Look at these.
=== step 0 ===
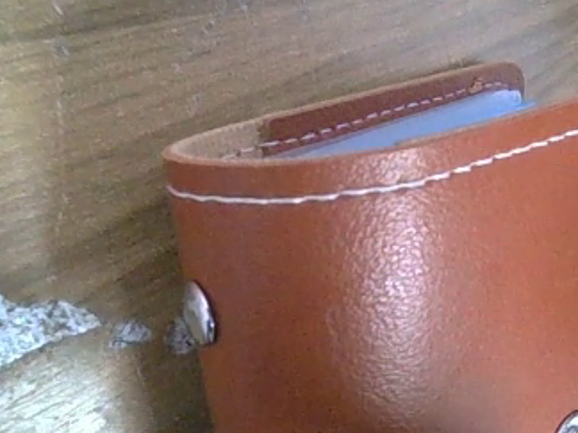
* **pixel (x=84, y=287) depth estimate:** 0.077 m
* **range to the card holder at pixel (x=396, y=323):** 0.070 m
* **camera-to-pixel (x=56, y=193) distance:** 0.074 m
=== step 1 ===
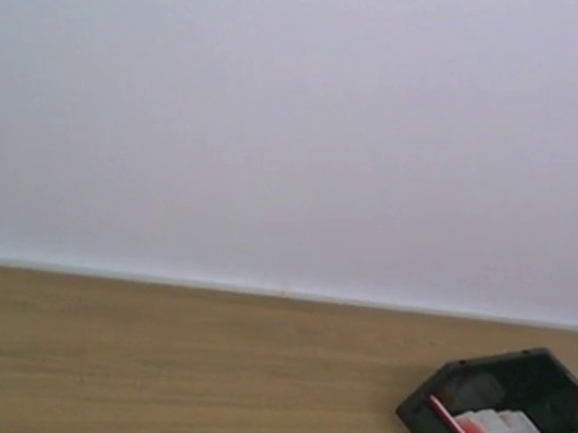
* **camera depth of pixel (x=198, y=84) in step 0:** 0.083 m
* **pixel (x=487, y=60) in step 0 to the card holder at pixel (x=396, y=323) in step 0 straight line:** 0.066 m
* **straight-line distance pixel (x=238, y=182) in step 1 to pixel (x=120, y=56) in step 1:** 0.164 m
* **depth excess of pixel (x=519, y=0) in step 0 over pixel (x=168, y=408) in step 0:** 0.037 m
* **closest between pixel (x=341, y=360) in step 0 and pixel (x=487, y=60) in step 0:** pixel (x=341, y=360) in step 0
